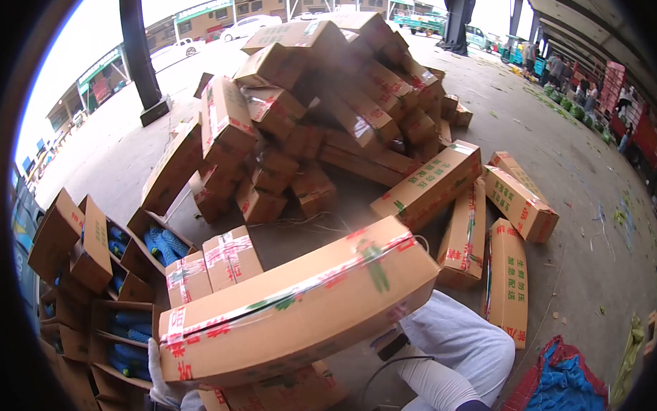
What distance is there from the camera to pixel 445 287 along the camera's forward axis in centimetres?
67.6

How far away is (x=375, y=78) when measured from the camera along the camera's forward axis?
78.2 cm

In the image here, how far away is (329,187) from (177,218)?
82.0cm

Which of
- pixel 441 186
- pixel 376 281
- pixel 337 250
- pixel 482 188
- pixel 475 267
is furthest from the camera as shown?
pixel 482 188

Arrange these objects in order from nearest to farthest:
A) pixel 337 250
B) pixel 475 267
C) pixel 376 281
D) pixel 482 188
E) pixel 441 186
pixel 376 281 → pixel 337 250 → pixel 475 267 → pixel 441 186 → pixel 482 188

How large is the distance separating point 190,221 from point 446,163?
3.930ft

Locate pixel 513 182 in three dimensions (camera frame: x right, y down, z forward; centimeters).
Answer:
(80.5, -10.8, 71.0)

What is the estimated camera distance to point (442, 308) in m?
0.492

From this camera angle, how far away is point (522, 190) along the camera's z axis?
0.637 meters

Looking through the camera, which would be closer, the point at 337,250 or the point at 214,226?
the point at 337,250

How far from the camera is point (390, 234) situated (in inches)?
14.25

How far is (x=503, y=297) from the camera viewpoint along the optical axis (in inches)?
19.79

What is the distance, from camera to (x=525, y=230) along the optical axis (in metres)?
0.569

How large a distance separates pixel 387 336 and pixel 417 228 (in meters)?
0.487

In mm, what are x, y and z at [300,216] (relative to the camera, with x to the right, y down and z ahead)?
(-117, 47, 913)

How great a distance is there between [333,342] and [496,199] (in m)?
0.948

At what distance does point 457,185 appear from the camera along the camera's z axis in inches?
30.14

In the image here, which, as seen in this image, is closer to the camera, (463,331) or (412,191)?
(463,331)

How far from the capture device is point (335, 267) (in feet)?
1.094

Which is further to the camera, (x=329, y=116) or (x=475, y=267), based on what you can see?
(x=329, y=116)

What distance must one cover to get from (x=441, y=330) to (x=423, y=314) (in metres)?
0.077

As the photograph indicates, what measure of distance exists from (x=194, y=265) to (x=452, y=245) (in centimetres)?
83.0

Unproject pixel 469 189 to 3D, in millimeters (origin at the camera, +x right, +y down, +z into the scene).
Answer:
(608, -72, 809)
